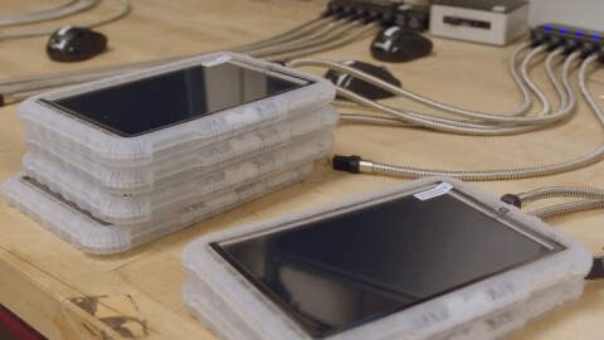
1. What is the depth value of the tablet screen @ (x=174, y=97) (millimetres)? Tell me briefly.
Around 956 millimetres.
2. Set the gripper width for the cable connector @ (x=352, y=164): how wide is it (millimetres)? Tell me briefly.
The cable connector @ (x=352, y=164): about 14 millimetres.
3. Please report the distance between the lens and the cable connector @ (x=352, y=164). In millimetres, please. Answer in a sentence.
It's about 1004 millimetres away.
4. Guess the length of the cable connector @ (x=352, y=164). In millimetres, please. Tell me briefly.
Estimated 34 millimetres.
